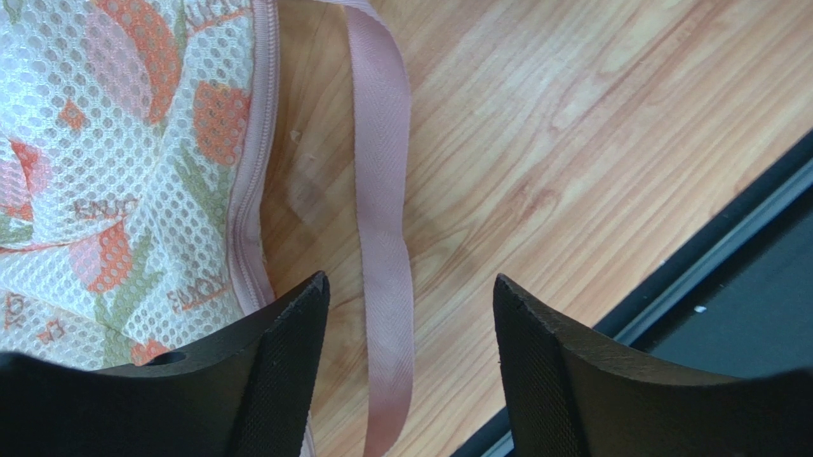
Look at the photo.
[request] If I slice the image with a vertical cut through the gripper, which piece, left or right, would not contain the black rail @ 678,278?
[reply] Left
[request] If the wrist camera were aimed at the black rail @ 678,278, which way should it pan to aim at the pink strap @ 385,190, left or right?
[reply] Left
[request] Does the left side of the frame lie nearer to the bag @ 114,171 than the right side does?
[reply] Yes
